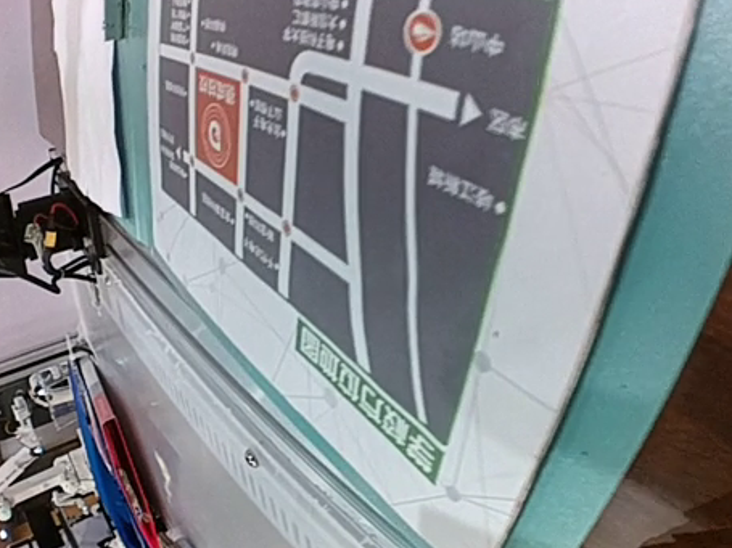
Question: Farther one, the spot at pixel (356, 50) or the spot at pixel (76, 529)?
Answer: The spot at pixel (76, 529).

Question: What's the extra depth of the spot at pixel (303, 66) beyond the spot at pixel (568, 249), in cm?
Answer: ~4.3 centimeters.

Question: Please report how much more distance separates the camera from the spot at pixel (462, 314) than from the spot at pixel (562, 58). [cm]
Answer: ~3.1 centimeters.

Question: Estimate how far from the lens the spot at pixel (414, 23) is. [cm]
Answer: ~9.6 centimeters.

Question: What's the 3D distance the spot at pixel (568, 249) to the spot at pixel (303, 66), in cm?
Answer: ~7.9 centimeters.

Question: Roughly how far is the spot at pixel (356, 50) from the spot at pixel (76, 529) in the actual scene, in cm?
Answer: ~468.1 centimeters.

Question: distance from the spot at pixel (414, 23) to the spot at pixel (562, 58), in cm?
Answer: ~3.3 centimeters.

